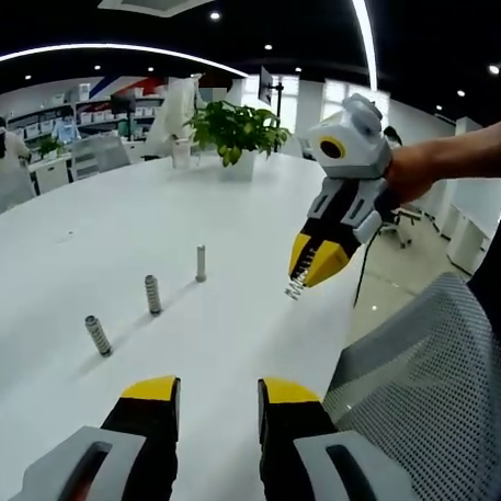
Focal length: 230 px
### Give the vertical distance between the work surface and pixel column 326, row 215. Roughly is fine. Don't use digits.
one hundred forty-six millimetres

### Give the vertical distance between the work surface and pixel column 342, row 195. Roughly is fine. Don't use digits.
one hundred sixty-eight millimetres

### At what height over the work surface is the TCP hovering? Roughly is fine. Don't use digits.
one hundred eight millimetres

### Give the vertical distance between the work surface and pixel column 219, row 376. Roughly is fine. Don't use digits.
zero millimetres

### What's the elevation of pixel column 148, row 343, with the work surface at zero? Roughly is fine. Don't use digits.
zero millimetres

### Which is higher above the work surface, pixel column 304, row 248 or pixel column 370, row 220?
pixel column 370, row 220

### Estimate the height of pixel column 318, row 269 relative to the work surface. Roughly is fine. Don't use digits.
one hundred fourteen millimetres

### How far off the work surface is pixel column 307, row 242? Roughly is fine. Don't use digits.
one hundred twenty-one millimetres

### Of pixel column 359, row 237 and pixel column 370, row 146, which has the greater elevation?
pixel column 370, row 146

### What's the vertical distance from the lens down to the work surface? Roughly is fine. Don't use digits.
two hundred twenty-four millimetres

